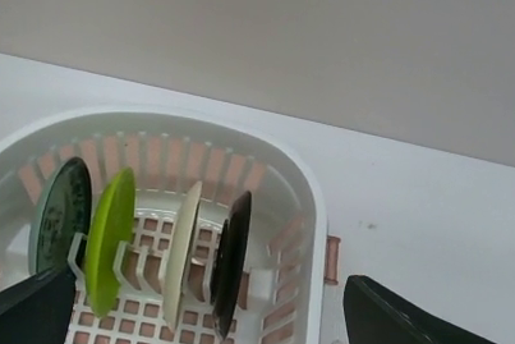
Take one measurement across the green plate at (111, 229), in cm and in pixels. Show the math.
Physical size: about 13.5 cm
Edges: (95, 313), (124, 169)
Size in the image = sqrt((124 - 95)^2 + (313 - 169)^2) = 147 px
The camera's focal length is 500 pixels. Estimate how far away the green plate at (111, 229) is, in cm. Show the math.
Distance from the camera = focal length * physical size / size in the image = 500 * 13.5 / 147 = 45.9 cm
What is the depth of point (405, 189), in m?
0.682
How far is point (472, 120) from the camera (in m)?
0.656
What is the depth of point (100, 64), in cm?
66.8
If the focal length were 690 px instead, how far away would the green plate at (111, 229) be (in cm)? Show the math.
Distance from the camera = focal length * physical size / size in the image = 690 * 13.5 / 147 = 63.4 cm
